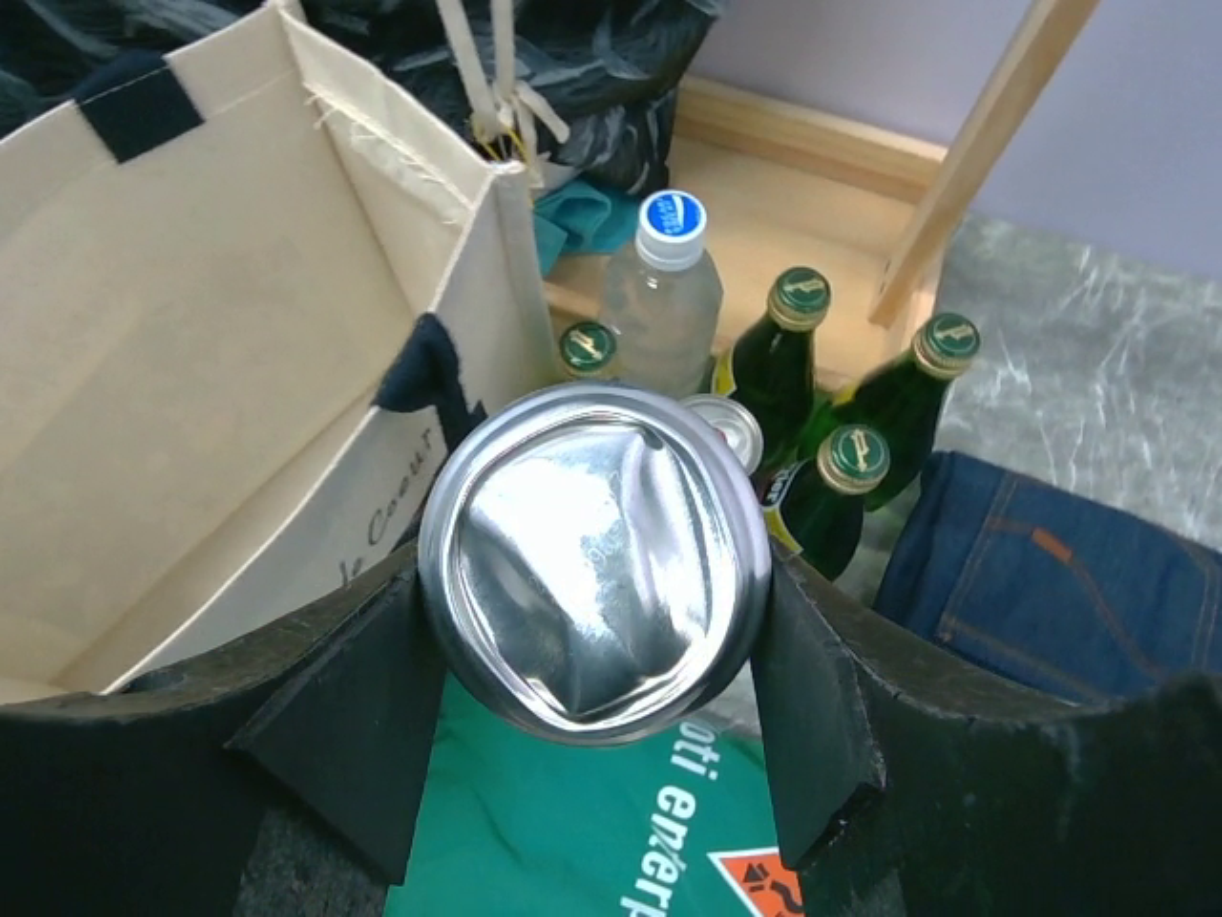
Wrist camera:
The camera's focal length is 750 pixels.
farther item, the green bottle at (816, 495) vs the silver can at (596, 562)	green bottle
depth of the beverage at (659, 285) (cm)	35.6
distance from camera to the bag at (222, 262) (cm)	36.8
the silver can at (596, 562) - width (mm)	52
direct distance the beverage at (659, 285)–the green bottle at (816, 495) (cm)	12.3
